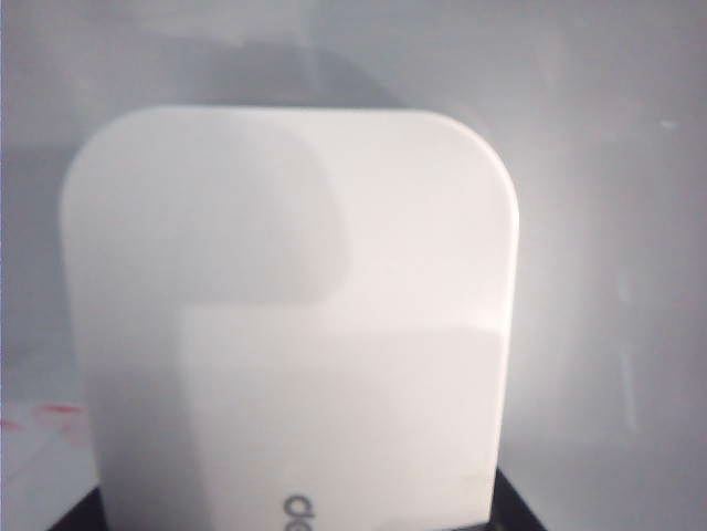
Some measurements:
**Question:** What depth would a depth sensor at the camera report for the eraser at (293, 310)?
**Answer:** 7.0 centimeters

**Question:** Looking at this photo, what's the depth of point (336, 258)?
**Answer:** 6.9 centimeters

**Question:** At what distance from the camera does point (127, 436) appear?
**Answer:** 7.2 centimeters

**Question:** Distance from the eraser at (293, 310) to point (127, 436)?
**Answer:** 3.0 centimeters

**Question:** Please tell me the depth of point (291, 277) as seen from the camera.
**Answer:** 6.9 centimeters

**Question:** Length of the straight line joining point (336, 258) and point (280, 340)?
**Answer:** 1.4 centimeters

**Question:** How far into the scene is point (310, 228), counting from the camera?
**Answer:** 6.8 centimeters

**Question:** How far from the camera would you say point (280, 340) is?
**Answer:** 7.0 centimeters

